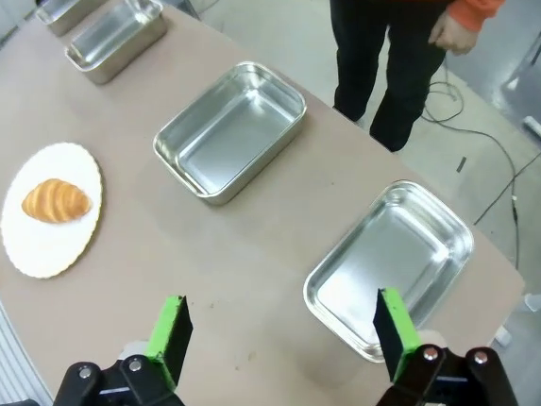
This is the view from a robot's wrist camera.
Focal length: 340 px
> Given 70 cm, is the point at <211, 116> nearer the camera than that?
Yes
> depth of the point at <58, 7>
In centimeters, please. Number only.
63.8
> The point at <429, 167> is how far from the camera (centimeters)? Number only.
132.3
> depth of the point at <168, 326>
In centimeters, please. Number only.
11.6
> What distance is the point at <86, 331> from the camera at (centimeters)? Number only.
40.3
